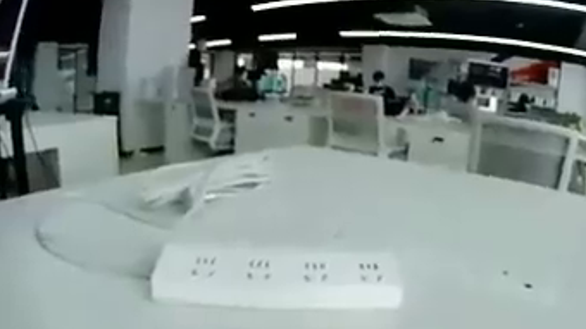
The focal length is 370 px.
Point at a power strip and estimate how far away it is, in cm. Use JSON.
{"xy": [276, 276], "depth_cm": 28.1}
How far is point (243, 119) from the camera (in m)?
2.960
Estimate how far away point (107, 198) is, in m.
0.509
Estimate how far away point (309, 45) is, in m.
4.723
